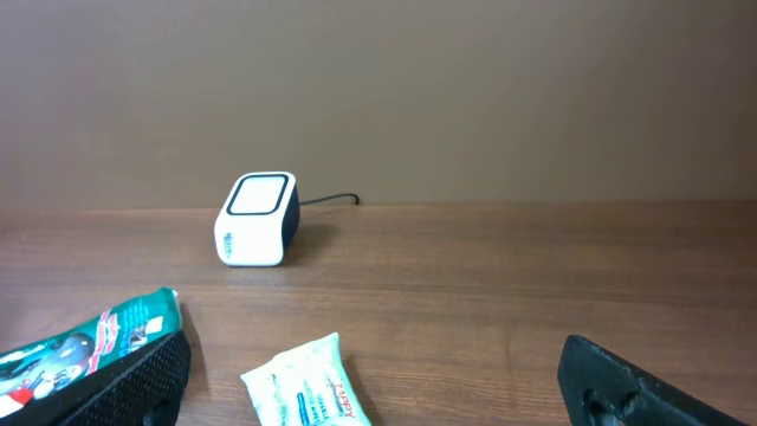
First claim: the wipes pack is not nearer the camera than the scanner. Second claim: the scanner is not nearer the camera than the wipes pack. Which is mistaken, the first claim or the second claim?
The first claim
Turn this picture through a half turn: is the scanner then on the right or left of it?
Right
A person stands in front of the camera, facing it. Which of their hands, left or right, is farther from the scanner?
Left
